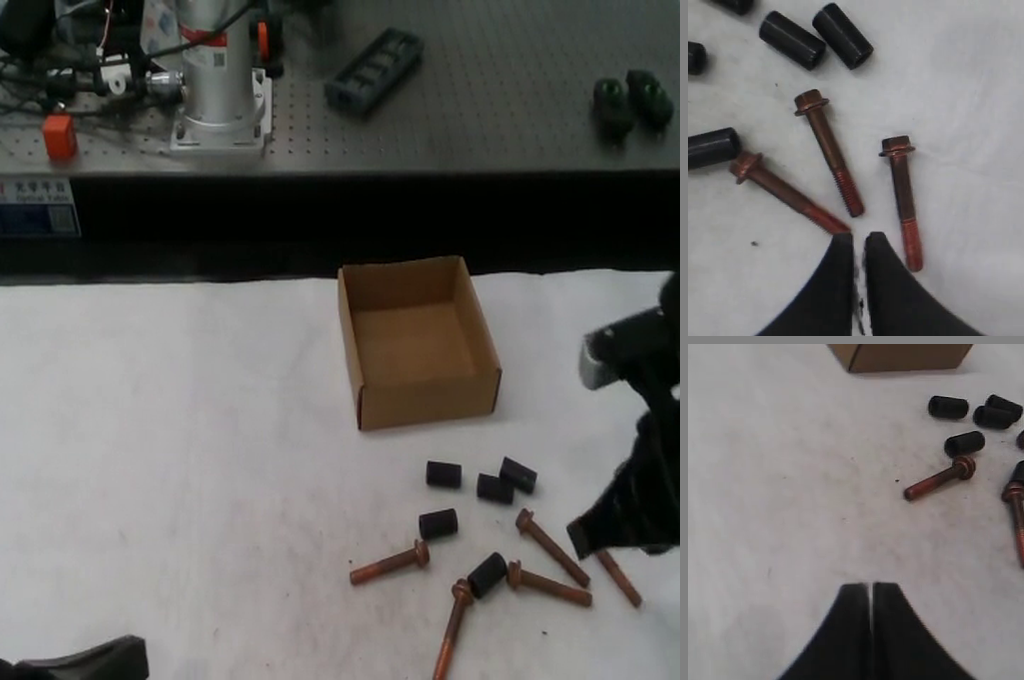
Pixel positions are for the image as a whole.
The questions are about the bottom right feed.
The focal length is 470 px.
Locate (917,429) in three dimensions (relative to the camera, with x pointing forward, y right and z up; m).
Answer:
(0.389, 0.052, 0.069)

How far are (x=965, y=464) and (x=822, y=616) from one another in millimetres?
179

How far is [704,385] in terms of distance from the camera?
32.1cm

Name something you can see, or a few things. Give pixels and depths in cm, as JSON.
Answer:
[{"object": "bolts", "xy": [941, 481], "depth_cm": 34.9}]

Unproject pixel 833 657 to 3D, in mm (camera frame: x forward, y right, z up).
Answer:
(83, -4, -25)

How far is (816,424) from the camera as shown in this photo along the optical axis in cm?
34.2

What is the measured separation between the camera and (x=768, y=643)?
9.03 inches

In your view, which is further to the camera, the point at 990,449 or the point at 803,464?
the point at 990,449

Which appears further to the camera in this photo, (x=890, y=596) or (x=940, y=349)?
(x=940, y=349)

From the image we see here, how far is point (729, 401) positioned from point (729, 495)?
8.4 cm

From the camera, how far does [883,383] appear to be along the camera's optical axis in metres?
0.41

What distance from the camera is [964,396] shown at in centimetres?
45.4

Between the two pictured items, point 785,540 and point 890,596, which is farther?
point 785,540

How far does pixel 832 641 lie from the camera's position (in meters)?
0.09

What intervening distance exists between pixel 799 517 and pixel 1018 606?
154mm

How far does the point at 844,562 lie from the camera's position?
27.6 centimetres

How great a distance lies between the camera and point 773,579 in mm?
251

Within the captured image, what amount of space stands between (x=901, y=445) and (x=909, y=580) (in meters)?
0.12
